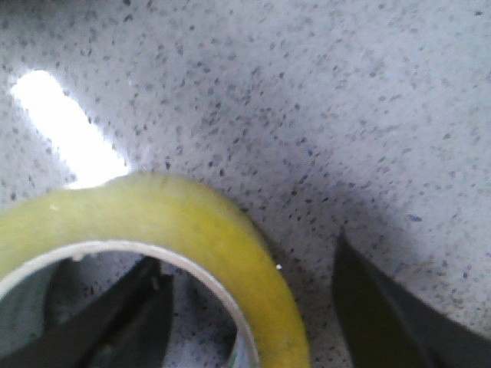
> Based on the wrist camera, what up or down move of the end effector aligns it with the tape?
Offset is 23 mm up.
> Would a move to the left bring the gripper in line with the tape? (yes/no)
yes
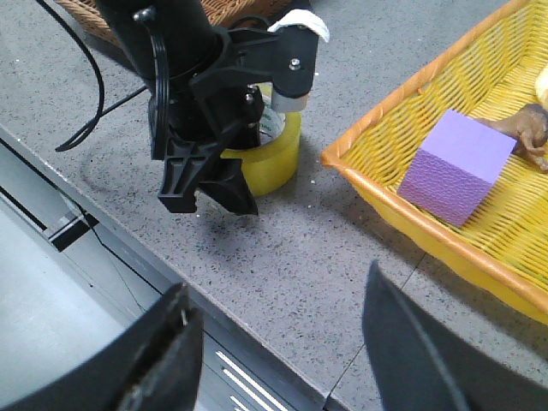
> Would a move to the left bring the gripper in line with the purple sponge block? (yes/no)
no
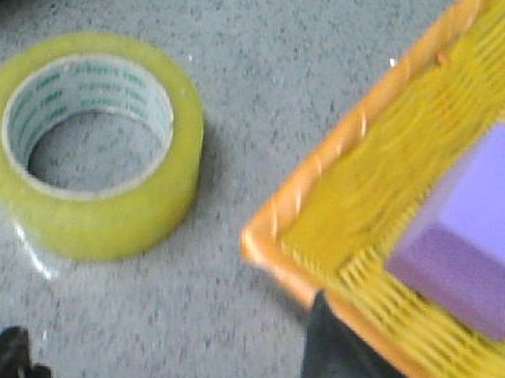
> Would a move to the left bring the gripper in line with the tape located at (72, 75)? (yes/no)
yes
